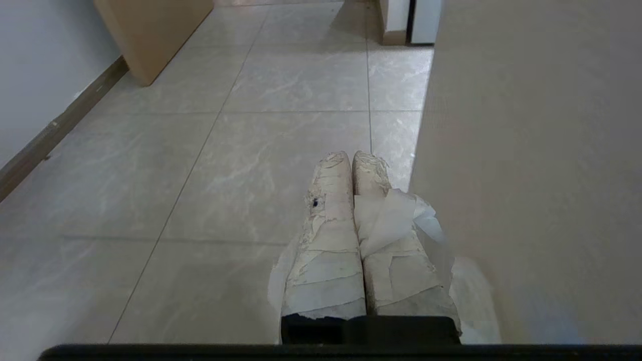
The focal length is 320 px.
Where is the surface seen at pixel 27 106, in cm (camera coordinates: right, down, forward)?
(-105.2, -27.2, 115.1)

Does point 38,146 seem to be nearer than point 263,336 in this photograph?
No

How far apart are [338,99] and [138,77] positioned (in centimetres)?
93.4

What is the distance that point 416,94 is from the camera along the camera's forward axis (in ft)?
4.36

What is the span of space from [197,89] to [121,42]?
347 millimetres

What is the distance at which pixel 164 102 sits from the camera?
4.651 feet

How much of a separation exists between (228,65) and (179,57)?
1.036 ft

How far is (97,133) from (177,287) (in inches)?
33.36

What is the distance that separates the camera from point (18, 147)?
1.12 m

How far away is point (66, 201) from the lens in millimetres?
1042

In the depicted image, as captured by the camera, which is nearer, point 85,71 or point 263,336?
point 263,336

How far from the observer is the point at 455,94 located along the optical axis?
0.37 meters

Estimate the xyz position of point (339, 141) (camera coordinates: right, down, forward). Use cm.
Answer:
(6.2, -14.7, 116.2)

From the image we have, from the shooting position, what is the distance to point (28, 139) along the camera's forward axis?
45.53 inches

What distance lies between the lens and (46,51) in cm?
121.8

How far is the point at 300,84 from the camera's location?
1.44m

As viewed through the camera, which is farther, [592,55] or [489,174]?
[489,174]

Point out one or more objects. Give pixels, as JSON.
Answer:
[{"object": "trash bag", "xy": [396, 216]}]
